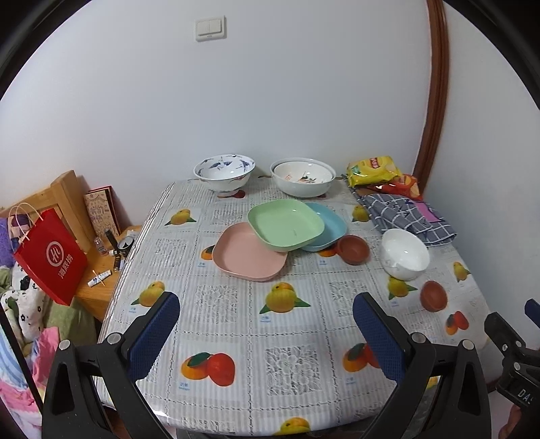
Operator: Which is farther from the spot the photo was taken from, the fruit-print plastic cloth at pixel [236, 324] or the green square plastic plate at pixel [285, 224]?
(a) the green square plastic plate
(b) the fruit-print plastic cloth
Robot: (a) the green square plastic plate
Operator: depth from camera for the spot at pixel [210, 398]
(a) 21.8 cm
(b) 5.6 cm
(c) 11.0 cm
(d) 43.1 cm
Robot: (a) 21.8 cm
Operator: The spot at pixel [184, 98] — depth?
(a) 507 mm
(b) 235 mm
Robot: (a) 507 mm
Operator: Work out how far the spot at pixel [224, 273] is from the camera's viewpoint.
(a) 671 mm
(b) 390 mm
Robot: (b) 390 mm
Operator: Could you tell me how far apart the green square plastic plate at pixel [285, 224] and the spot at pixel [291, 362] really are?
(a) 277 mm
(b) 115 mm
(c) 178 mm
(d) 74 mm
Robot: (a) 277 mm
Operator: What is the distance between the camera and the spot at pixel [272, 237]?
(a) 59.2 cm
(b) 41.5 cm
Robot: (b) 41.5 cm
